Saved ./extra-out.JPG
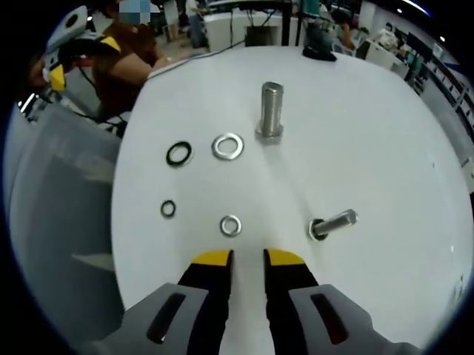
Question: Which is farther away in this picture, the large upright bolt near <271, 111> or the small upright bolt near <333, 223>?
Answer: the large upright bolt

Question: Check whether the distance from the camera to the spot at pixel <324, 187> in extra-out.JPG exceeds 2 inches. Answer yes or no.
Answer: yes

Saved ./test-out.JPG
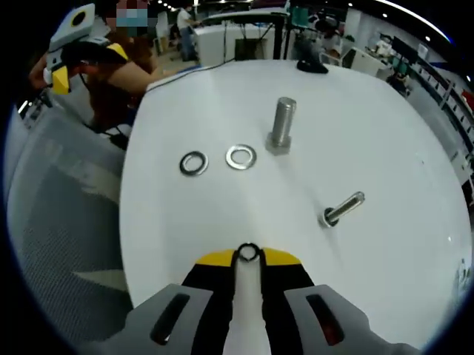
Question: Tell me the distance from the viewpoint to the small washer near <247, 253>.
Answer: 5.1 inches

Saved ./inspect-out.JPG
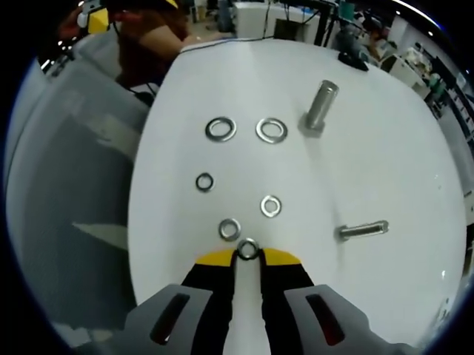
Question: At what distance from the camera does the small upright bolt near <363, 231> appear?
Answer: 3.5 inches

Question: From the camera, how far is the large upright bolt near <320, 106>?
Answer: 5.1 inches

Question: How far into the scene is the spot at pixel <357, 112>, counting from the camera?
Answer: 7.4 inches

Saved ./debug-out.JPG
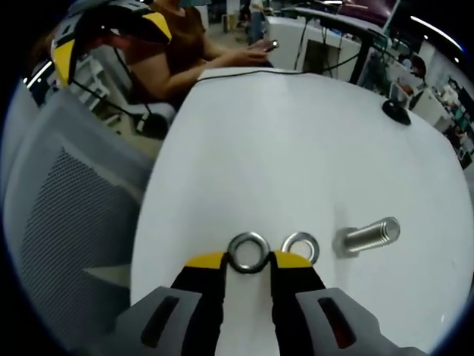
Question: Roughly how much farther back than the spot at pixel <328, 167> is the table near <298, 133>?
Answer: 1.1 inches

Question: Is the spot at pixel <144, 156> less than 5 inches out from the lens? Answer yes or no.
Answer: no

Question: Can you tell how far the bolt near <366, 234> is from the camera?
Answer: 3.3 inches

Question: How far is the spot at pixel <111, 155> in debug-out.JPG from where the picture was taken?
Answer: 6.1 inches

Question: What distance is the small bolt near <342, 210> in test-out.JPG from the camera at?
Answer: 4.3 inches

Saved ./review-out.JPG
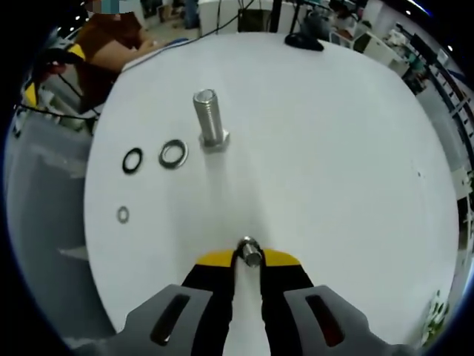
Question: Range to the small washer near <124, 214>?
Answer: 5.4 inches

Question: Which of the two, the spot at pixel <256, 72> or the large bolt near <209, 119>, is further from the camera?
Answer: the spot at pixel <256, 72>

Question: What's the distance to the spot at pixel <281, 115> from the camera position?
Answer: 7.1 inches

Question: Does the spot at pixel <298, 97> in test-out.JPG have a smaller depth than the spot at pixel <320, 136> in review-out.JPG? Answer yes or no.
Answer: no

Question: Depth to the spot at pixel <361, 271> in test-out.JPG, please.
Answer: 4.3 inches

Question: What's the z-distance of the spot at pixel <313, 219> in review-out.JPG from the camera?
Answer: 5.5 inches

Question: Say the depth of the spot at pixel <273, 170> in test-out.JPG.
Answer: 6.8 inches

